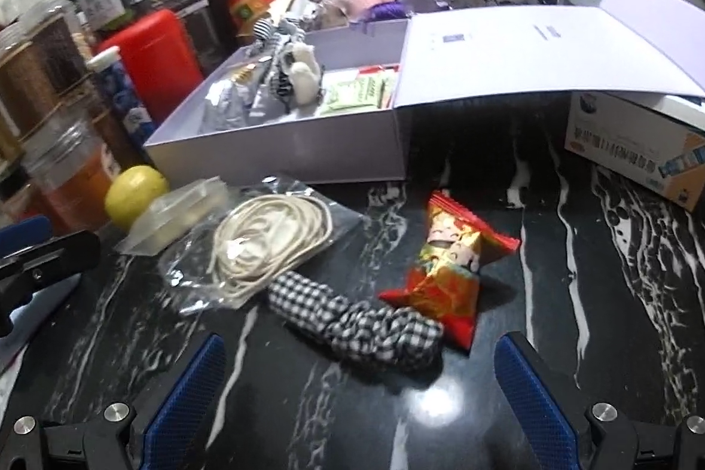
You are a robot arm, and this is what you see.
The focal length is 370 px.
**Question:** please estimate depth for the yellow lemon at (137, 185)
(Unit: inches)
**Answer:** 10.1

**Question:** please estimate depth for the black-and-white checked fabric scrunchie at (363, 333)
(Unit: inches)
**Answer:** 6.1

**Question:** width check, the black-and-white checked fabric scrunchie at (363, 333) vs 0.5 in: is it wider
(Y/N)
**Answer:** Y

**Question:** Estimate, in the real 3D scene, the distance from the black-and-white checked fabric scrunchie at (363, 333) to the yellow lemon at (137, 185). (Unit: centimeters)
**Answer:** 22.3

